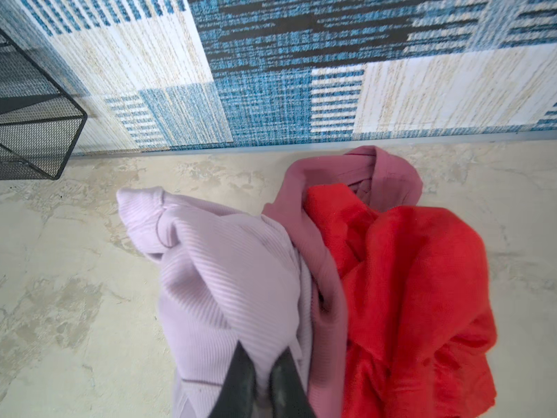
In this image, is the spot at pixel x=63, y=111 over 20 centimetres away from the camera? Answer yes or no.
yes
Depth to the spot at pixel x=491, y=236, please. No need to be exact. Write numbers in words.
thirty centimetres
At what distance from the camera does the spot at pixel x=265, y=139 appear? No need to be exact. Write numbers in words.
forty-three centimetres
what is distance of the spot at pixel x=283, y=119 to the camera
No need to be exact. Write numbers in words.
thirty-nine centimetres
